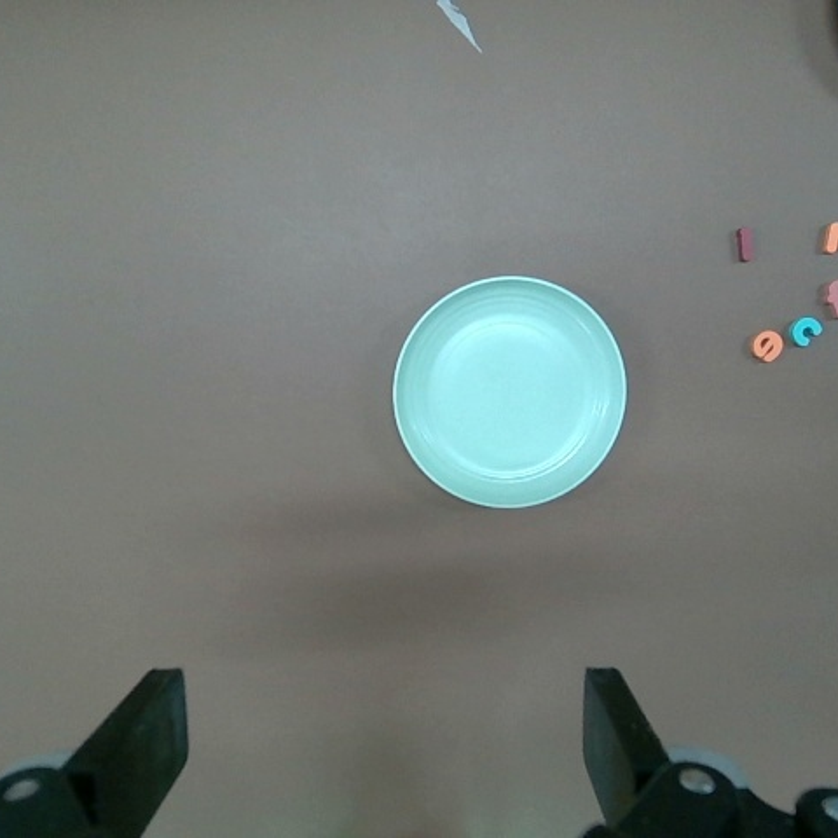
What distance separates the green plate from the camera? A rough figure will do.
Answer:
23 inches.
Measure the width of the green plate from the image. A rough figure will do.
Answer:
8 inches.
